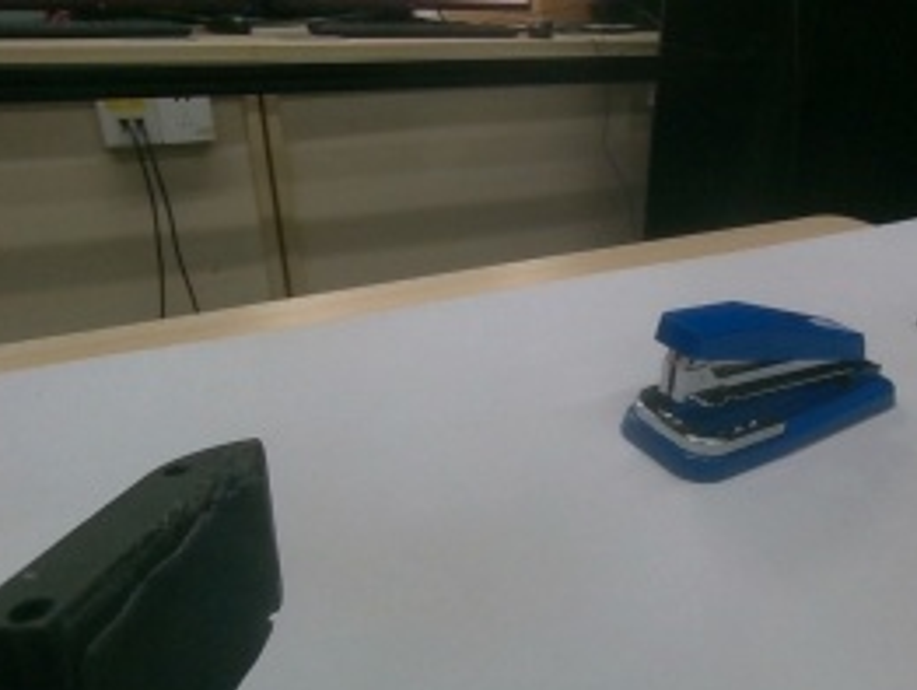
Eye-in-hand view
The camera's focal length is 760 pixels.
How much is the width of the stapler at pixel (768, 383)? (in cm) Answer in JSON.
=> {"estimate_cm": 6.9}
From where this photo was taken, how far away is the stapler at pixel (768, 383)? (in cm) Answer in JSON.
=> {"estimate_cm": 32.8}
